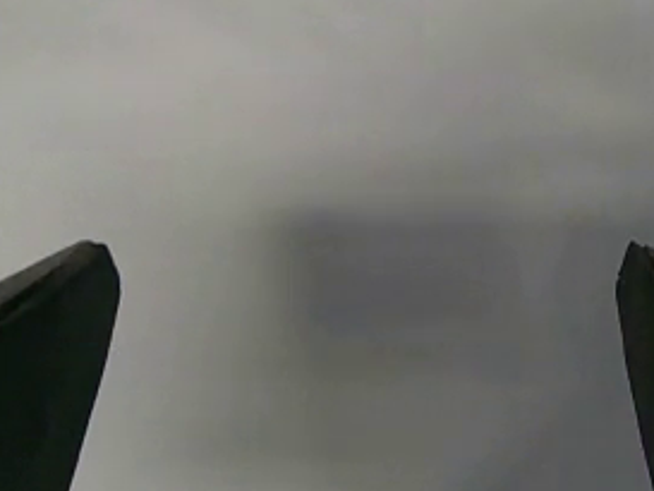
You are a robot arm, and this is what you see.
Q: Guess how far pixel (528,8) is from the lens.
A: 7.3 in
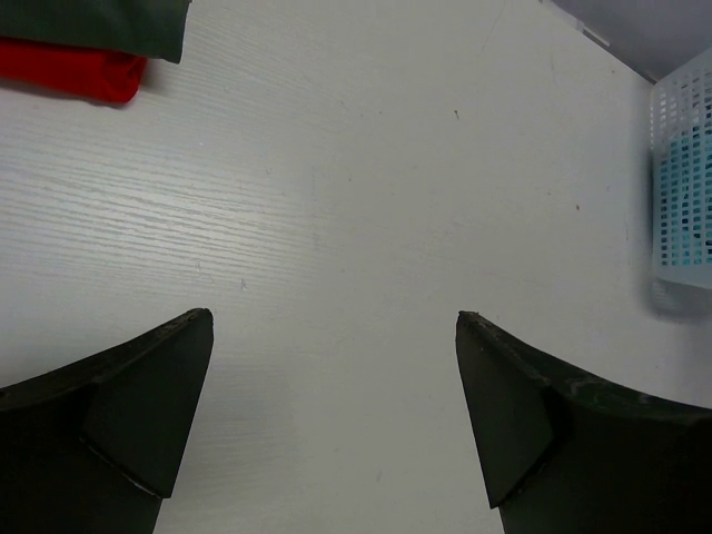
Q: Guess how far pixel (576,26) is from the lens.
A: 21.2 in
